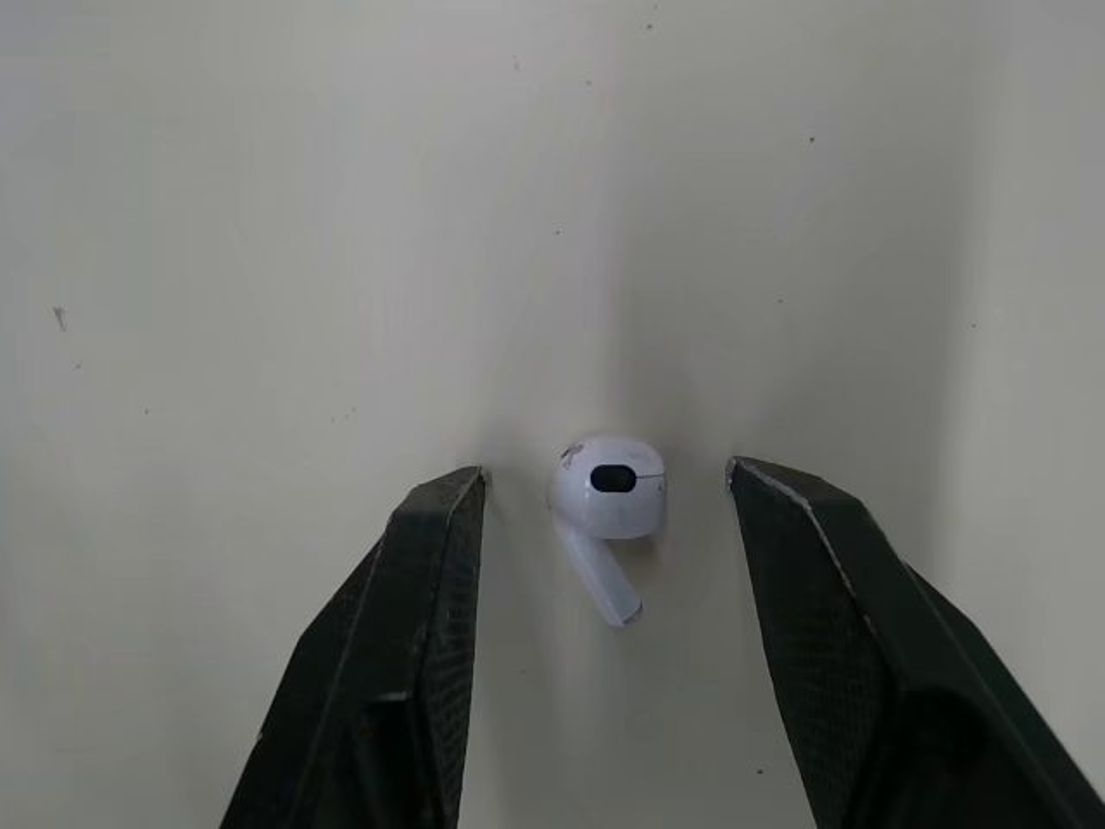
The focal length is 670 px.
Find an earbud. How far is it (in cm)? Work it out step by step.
Pixel: (608, 484)
Opposite edges: (600, 609), (611, 435)
Apparent size = √((611 − 600)² + (609 − 435)²) = 174 px
Physical size ≈ 2.7 cm
Depth = focal length × physical size / apparent size = 670 × 2.7 / 174 = 10.4 cm
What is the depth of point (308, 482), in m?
0.11
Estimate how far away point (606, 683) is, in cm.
10.8
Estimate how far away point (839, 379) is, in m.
0.10
